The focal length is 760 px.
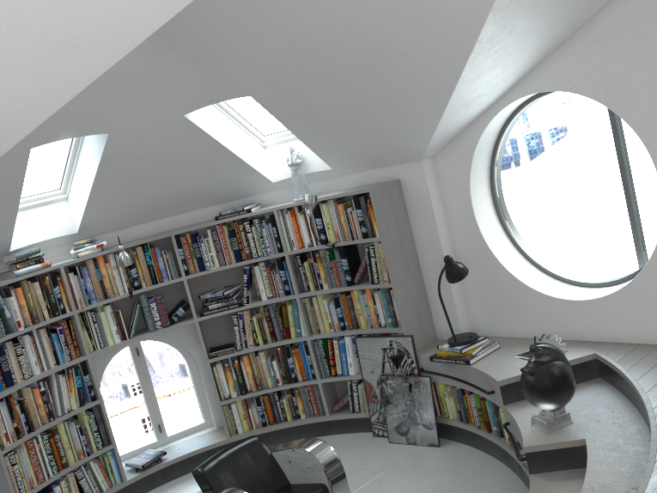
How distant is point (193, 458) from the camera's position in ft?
21.7

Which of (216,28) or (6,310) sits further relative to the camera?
(6,310)

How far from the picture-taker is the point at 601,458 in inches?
160

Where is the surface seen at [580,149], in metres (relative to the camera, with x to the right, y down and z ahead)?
(8.03, -3.10, 24.17)

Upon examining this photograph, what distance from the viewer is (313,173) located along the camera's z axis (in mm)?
6414

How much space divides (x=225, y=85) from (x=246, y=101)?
15.0 meters

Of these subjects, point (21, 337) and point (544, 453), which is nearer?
point (544, 453)

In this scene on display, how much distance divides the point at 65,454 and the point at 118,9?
4689mm

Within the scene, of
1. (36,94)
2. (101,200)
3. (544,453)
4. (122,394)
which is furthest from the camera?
(122,394)

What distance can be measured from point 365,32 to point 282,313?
3208 mm

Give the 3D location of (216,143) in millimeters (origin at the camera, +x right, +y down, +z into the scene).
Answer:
(-869, -799, 5918)

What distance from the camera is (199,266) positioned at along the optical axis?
654 centimetres

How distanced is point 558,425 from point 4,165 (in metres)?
3.88

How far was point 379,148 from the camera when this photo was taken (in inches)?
228

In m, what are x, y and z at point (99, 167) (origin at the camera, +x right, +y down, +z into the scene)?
(-1.73, -0.60, 5.75)

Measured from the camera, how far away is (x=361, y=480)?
223 inches

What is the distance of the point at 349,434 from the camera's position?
21.6 ft

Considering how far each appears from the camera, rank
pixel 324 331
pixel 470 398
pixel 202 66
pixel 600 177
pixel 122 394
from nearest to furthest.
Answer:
pixel 202 66 < pixel 470 398 < pixel 324 331 < pixel 600 177 < pixel 122 394

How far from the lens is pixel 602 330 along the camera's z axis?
17.2 feet

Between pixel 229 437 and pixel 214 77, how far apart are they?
324cm

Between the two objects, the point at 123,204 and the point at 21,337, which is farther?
the point at 123,204

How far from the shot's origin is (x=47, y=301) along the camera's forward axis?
6.02 meters

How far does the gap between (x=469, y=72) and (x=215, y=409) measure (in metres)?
4.05
